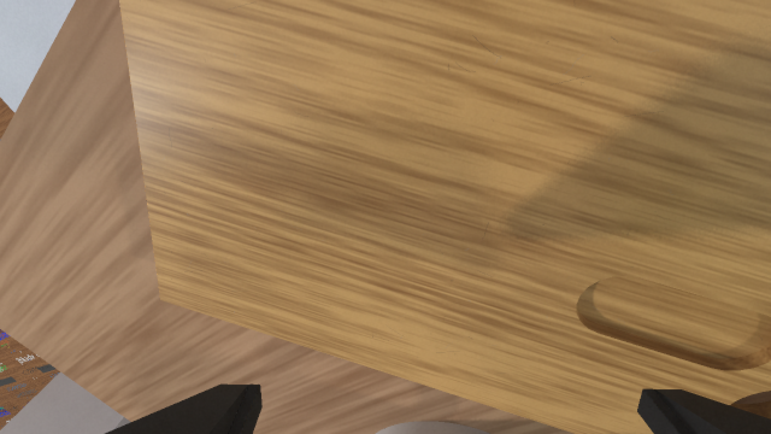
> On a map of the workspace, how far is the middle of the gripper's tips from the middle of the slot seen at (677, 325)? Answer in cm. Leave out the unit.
5.6
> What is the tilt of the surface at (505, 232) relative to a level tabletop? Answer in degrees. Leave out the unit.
0
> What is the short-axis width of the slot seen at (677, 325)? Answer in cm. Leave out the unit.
2.1
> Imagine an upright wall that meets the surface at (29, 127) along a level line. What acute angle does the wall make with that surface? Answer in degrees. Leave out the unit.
90
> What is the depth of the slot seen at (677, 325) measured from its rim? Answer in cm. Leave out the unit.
0.4
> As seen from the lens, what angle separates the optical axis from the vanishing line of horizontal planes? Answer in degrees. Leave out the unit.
56
